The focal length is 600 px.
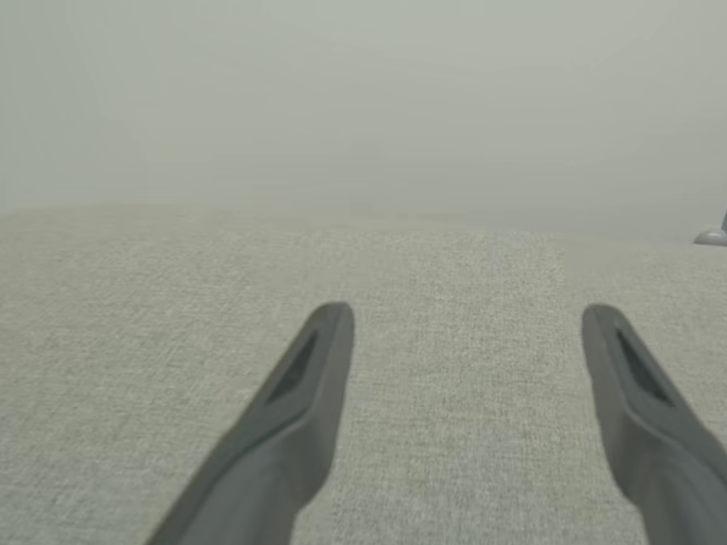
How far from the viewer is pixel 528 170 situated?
0.649 m

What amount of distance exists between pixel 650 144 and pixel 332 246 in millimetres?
415

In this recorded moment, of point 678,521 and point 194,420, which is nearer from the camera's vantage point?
point 678,521

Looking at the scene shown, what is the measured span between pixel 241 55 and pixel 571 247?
450mm

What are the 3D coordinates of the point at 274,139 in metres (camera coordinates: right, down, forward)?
(-0.096, -0.150, 0.710)

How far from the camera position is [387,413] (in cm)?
23.6

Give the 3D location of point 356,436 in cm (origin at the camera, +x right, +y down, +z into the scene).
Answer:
(-0.2, 6.1, 22.7)

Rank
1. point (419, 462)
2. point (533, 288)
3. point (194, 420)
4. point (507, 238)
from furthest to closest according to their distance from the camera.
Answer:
point (507, 238)
point (533, 288)
point (194, 420)
point (419, 462)

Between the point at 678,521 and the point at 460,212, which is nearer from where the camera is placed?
the point at 678,521

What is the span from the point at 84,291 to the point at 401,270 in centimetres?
16.1

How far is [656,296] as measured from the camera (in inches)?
11.88

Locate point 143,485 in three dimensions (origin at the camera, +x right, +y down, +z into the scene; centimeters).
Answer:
(-7.2, 7.2, 21.8)

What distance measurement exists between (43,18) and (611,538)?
75.1 centimetres

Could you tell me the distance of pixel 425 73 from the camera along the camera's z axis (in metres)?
0.626

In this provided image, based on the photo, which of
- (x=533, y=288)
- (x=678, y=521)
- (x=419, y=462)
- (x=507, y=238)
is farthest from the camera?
(x=507, y=238)

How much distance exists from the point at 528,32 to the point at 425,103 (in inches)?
5.07

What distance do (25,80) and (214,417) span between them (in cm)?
65.5

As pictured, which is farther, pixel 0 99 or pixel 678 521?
pixel 0 99

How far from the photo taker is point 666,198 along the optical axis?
24.58 inches

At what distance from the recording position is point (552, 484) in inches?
7.88

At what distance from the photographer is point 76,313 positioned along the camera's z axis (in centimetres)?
31.7

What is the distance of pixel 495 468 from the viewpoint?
209 mm

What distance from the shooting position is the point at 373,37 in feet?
2.039
